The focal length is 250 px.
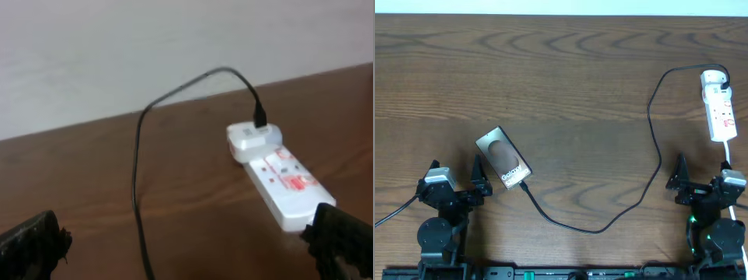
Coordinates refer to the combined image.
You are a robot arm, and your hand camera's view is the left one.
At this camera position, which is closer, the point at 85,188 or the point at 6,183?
the point at 85,188

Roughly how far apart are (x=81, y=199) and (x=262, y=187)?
0.861 ft

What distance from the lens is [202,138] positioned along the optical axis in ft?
1.526

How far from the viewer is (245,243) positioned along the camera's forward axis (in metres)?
0.273

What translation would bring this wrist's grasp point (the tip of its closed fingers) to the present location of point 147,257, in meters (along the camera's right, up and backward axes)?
(-0.041, -0.095, -0.182)

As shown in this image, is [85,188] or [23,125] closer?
[85,188]

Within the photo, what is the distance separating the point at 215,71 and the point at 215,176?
1.024 feet

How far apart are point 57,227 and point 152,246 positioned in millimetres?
221

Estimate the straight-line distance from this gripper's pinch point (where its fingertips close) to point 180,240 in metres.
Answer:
0.210

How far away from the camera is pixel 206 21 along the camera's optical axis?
538mm

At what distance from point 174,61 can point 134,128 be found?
0.175m

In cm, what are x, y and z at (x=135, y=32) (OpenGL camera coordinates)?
(-10.8, 22.8, -52.8)

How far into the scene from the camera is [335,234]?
3.17 inches

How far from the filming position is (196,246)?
11.02 inches

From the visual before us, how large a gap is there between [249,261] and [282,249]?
3.7cm

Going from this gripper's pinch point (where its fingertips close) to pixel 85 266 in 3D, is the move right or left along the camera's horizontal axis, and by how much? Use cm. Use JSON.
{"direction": "left", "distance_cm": 11.1}

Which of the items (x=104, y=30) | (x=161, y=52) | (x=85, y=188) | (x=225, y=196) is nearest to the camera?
(x=225, y=196)

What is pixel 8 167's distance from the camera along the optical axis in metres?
0.492

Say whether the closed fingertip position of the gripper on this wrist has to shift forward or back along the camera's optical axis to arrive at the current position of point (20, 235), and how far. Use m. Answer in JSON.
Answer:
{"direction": "back", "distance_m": 0.023}

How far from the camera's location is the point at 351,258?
0.242 feet

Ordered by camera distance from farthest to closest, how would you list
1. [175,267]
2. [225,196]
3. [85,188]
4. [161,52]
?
[161,52] > [85,188] > [225,196] > [175,267]

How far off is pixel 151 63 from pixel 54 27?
207mm

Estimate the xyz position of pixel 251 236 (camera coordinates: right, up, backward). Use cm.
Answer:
(7.2, -10.6, -27.9)

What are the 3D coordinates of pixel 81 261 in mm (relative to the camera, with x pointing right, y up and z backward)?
(-121, -139, -286)

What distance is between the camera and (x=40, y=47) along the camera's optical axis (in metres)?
0.515

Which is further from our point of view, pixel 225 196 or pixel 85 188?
pixel 85 188

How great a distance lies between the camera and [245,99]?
0.577 m
